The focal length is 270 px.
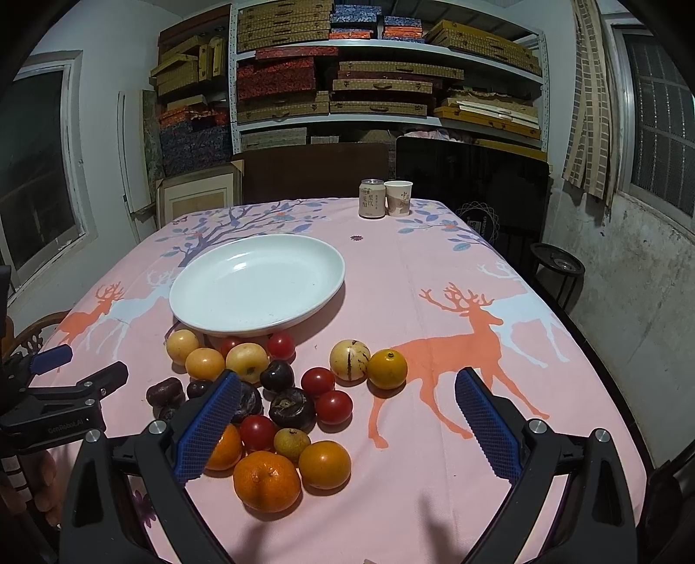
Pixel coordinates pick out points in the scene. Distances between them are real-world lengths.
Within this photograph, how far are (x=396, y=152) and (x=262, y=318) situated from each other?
124.1 cm

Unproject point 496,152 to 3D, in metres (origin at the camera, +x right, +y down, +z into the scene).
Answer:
(0.821, -0.802, 1.172)

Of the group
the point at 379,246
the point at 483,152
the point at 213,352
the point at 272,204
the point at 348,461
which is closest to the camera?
the point at 348,461

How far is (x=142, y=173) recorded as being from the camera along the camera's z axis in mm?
1197

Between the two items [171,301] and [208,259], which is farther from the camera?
[208,259]

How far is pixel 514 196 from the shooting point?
1292mm

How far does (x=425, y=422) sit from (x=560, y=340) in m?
0.215

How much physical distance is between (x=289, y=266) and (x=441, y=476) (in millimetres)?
362

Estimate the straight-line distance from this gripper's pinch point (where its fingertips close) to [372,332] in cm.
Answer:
18.0

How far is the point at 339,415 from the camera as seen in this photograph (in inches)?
7.88

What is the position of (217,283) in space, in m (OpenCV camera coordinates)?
(-0.208, -0.020, 0.387)

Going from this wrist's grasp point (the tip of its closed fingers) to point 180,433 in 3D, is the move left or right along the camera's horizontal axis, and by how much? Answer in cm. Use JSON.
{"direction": "left", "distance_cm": 5.3}

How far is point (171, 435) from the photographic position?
6.0 centimetres

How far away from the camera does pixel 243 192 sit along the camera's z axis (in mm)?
1391

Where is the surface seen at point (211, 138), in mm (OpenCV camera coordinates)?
(-861, -987, 1302)

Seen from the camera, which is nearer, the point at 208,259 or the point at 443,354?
the point at 443,354

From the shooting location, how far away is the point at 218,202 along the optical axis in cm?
136.4

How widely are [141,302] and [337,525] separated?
430mm

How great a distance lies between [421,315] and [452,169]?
1.244 m

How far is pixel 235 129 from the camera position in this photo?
123.8 cm

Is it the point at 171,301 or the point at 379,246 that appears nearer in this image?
the point at 171,301

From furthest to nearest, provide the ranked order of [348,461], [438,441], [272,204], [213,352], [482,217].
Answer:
[482,217]
[272,204]
[213,352]
[438,441]
[348,461]

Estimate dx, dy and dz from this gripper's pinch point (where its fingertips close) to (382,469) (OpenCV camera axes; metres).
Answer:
(0.025, 0.097, 0.045)

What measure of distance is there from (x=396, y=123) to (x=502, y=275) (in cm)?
130.9

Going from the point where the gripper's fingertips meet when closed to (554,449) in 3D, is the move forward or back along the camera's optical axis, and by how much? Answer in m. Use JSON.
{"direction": "back", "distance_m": 0.079}

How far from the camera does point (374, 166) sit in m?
1.347

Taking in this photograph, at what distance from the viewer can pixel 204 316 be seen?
1.044 ft
